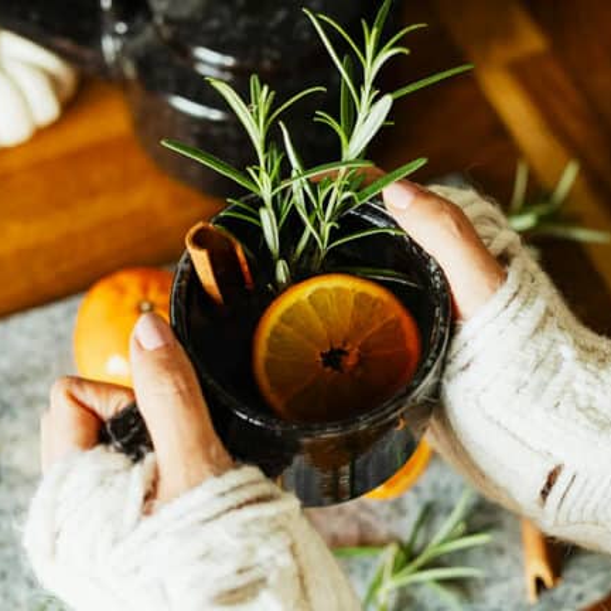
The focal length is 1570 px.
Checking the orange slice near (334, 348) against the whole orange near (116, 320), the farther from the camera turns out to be the whole orange.
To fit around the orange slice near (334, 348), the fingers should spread 5.5 cm.
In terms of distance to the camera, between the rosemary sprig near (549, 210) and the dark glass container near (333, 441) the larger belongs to the rosemary sprig.
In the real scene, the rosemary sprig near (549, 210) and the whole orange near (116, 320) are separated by 20.1 cm, point to point.
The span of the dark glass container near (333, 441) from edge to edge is 9.5 cm.
